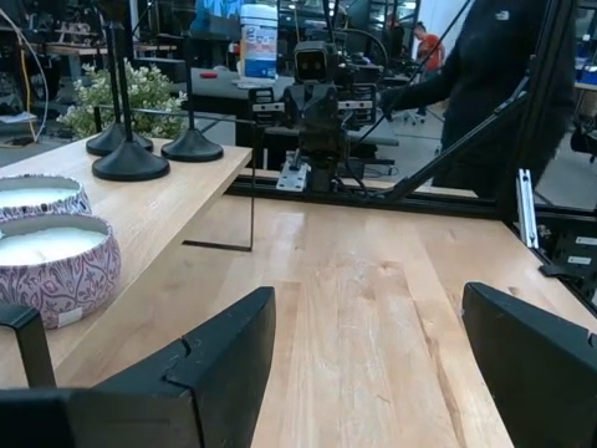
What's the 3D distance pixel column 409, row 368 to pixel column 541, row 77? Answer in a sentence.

Pixel column 409, row 368 and pixel column 541, row 77 sit about 56.3 cm from each other.

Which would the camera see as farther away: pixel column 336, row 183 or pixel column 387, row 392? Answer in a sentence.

From the camera's viewpoint, the farther of pixel column 336, row 183 and pixel column 387, row 392 is pixel column 336, row 183.

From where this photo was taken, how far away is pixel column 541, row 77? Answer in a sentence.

The distance from the camera to pixel column 541, row 77 is 65.0 cm.

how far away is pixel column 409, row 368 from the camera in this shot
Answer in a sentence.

Looking through the camera, pixel column 409, row 368 is about 37.9 cm away.

